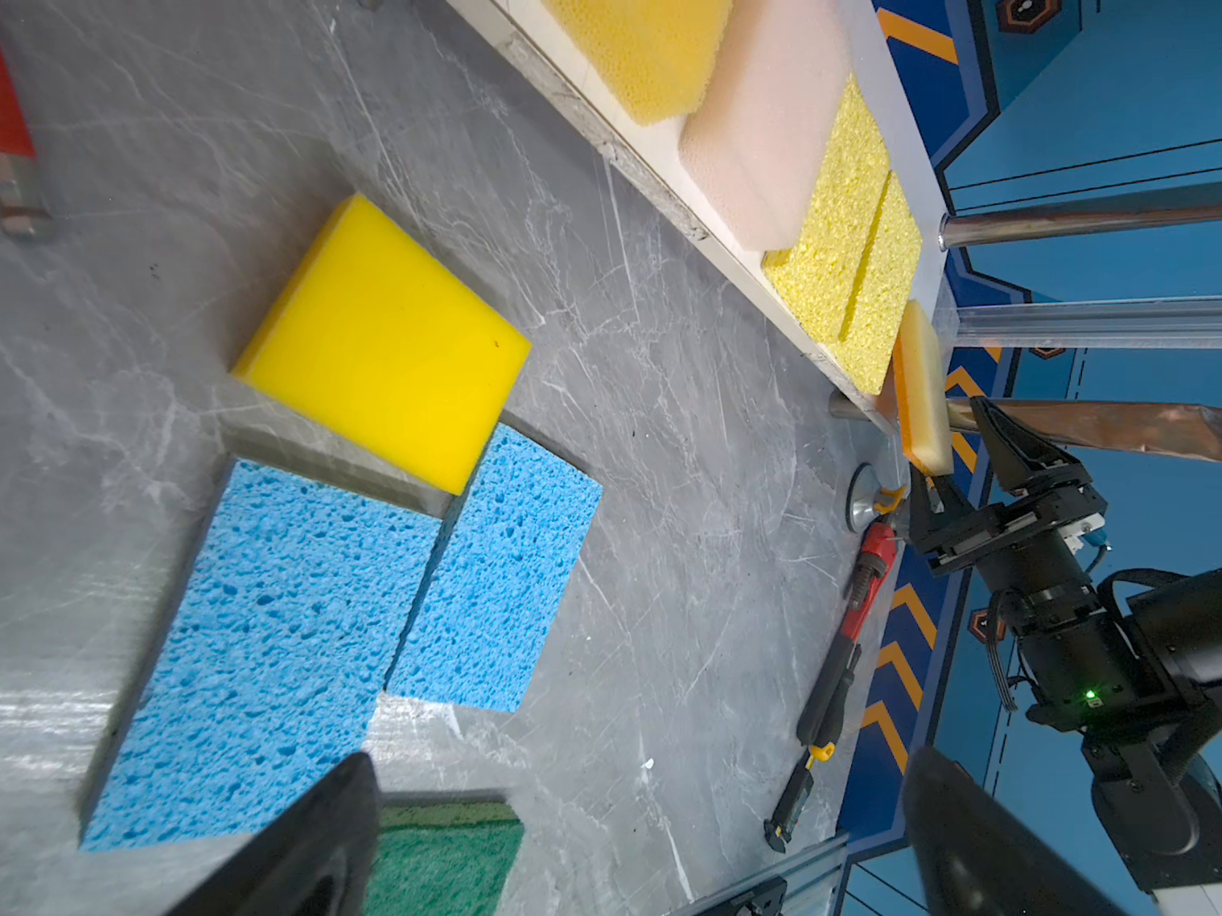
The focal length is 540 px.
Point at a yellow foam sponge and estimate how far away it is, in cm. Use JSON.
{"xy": [381, 350], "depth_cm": 19.5}
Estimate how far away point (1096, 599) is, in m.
0.35
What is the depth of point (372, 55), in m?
0.20
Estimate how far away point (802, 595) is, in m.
0.54
